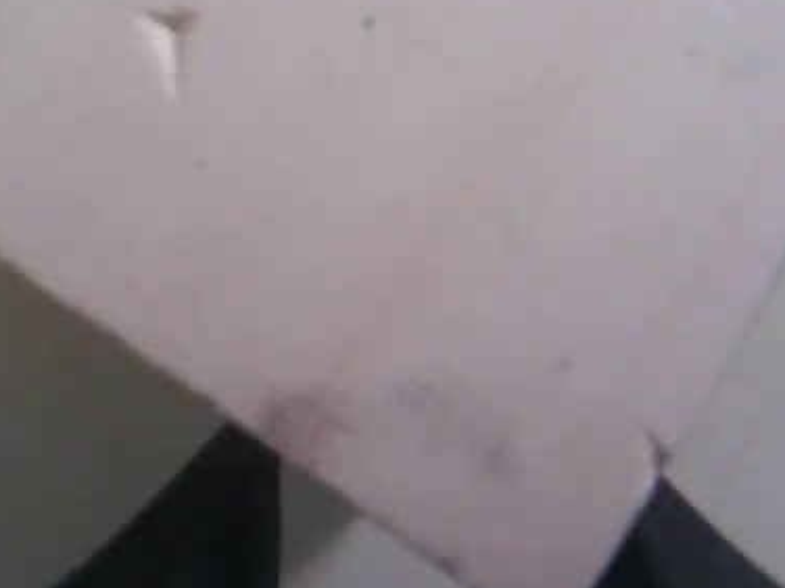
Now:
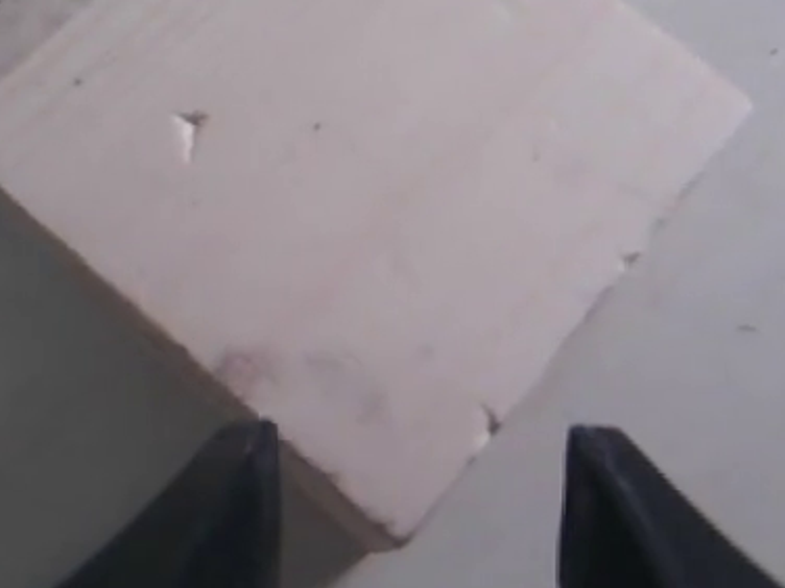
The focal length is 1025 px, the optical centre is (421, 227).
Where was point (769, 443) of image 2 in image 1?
out of view
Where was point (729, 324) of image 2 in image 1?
out of view
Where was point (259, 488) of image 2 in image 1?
on the gripper
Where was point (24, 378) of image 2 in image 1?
out of view
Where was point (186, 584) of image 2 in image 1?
on the gripper
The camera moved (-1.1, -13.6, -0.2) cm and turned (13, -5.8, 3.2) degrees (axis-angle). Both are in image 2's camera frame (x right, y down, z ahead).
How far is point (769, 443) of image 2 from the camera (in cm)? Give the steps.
In image 1: out of view, so can't triangulate
Estimated depth ≈ 21.3 cm
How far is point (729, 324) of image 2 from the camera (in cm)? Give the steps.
In image 1: out of view, so can't triangulate
Estimated depth ≈ 22.0 cm
